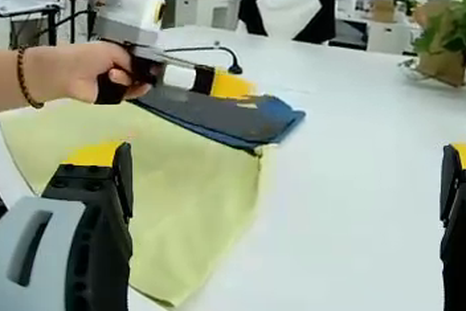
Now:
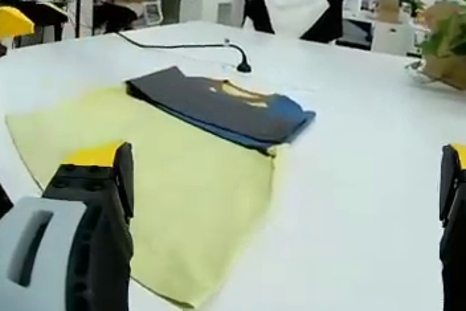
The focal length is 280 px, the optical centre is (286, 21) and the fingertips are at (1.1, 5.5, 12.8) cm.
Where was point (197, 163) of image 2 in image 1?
[185, 164]
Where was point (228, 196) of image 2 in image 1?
[214, 196]
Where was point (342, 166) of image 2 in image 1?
[331, 165]
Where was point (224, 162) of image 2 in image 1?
[211, 162]
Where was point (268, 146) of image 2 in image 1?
[255, 146]
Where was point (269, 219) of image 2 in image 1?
[257, 218]
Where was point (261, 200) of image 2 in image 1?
[248, 200]
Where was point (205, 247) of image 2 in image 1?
[190, 246]
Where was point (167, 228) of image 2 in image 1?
[152, 228]
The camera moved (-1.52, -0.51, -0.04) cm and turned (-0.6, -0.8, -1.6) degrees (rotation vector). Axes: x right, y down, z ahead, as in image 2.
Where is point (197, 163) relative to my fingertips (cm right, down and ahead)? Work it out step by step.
Same point in image 1: (185, 164)
Lens distortion: too large to triangulate
Estimated depth ≈ 29.7 cm
Right of the camera ≈ -10.7 cm
Down from the camera ≈ 17.3 cm
From the fingertips = (right, down, depth) - fingertips = (-10.7, 17.3, 29.7) - (1.1, 5.5, 12.8) = (-11.8, 11.8, 16.9) cm
Is that point where the fingertips would close? no
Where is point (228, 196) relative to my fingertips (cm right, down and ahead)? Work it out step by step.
Same point in image 1: (214, 196)
Lens distortion: too large to triangulate
Estimated depth ≈ 24.9 cm
Right of the camera ≈ -6.1 cm
Down from the camera ≈ 18.5 cm
From the fingertips = (right, down, depth) - fingertips = (-6.1, 18.5, 24.9) - (1.1, 5.5, 12.8) = (-7.2, 13.0, 12.1) cm
Is that point where the fingertips would close? no
